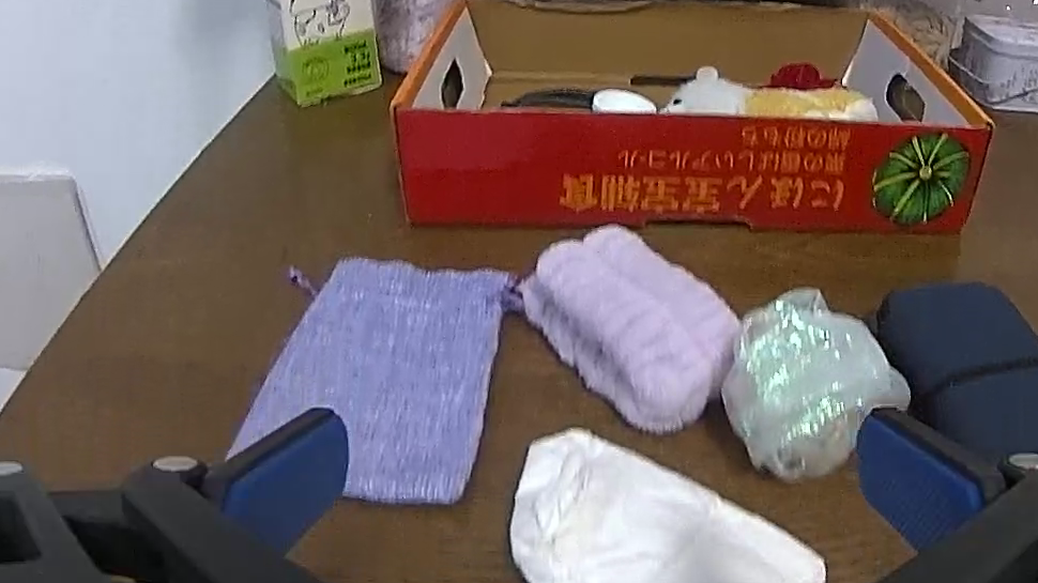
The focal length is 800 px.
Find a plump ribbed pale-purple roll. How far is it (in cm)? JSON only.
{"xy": [630, 325], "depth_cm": 29.4}
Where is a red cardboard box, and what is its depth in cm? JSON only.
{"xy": [695, 175], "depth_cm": 41.3}
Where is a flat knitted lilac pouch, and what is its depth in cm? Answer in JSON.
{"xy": [384, 379], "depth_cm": 32.2}
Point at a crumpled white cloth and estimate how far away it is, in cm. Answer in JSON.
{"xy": [657, 539], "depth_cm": 23.5}
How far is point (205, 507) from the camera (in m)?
0.081
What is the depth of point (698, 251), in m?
0.416
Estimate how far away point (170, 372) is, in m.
0.320
